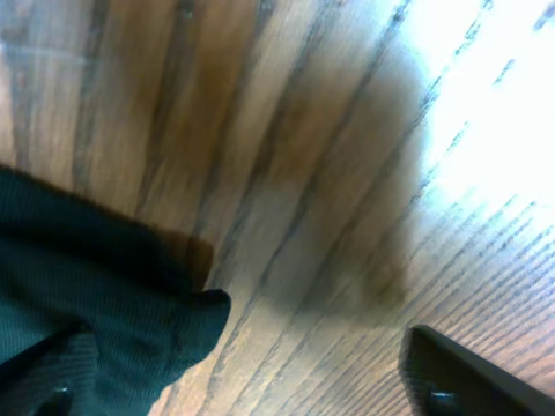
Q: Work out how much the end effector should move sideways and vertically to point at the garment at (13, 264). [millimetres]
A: Left: 49 mm, then up: 27 mm
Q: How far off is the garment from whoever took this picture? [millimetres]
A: 79 mm
